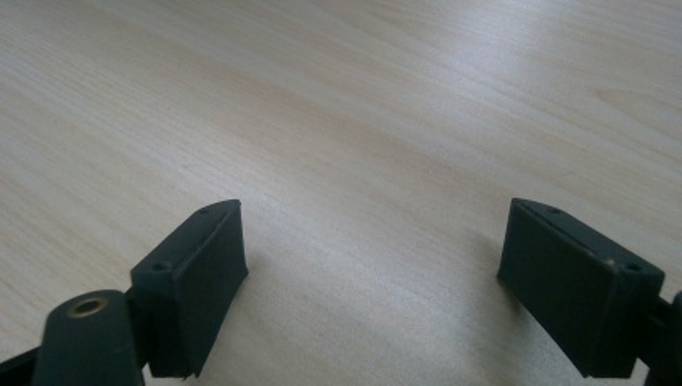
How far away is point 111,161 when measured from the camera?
0.410 ft

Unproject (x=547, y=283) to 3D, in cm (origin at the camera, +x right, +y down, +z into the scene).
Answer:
(4.3, 1.9, 7.3)

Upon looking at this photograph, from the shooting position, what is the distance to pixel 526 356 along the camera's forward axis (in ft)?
0.304

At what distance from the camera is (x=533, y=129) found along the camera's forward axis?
5.13 inches

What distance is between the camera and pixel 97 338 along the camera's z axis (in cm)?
5.0

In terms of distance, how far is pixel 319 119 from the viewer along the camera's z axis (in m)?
0.134

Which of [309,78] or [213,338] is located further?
[309,78]

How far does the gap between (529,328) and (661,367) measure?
0.041 meters

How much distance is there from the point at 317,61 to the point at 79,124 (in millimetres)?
97

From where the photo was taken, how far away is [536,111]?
13.4 centimetres

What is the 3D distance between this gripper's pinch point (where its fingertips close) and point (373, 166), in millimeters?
19

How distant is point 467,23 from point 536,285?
13.2 cm

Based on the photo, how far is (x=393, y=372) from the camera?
91mm

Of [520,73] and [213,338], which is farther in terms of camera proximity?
[520,73]

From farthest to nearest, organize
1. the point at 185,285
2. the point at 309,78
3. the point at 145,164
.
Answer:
the point at 309,78 > the point at 145,164 > the point at 185,285

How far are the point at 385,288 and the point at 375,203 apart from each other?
0.092 ft

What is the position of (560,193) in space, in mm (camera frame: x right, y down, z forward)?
(74, 0, 117)

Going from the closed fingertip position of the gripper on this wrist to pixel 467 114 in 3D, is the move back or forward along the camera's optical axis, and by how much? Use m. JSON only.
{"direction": "forward", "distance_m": 0.022}

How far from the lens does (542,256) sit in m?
0.074

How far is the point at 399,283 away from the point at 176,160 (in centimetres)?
8.8

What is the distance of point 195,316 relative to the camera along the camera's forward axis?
0.065m

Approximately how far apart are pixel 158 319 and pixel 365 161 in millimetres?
82

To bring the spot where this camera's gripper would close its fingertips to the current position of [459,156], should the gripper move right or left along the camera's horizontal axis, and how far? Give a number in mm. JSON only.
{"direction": "right", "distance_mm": 33}

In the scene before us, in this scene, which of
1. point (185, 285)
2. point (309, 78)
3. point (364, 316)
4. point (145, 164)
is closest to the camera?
point (185, 285)

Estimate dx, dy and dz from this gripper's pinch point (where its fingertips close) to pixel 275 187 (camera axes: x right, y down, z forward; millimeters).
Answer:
(-31, -9, 7)

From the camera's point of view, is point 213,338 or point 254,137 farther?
point 254,137

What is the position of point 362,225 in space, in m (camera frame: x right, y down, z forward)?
(0.007, 0.010, 0.112)
